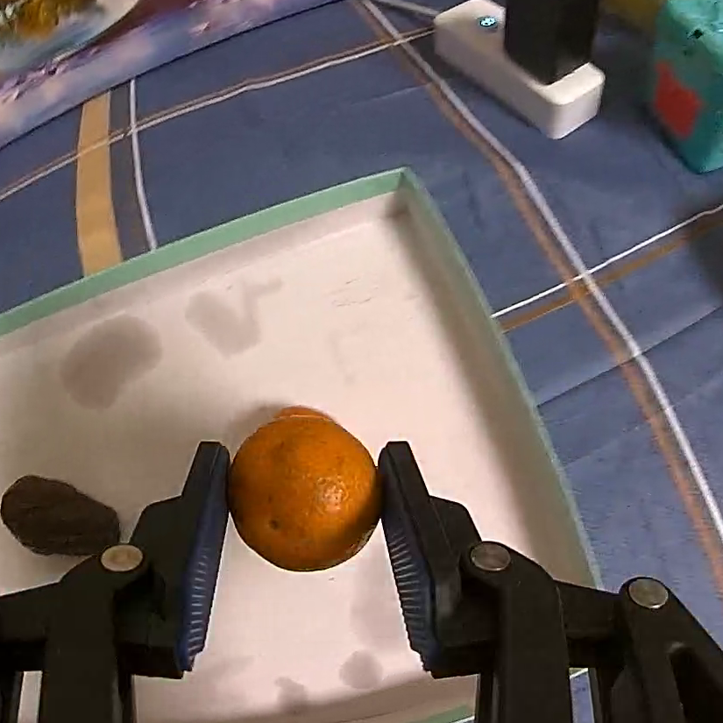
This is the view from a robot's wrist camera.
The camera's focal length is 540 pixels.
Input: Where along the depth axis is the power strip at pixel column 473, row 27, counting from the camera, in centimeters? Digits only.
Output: 29.7
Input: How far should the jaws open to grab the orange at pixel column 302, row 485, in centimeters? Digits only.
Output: 3.2
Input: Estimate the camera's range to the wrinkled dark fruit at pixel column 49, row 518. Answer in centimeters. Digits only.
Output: 20.5
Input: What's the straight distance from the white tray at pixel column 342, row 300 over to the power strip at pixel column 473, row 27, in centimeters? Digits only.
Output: 20.4
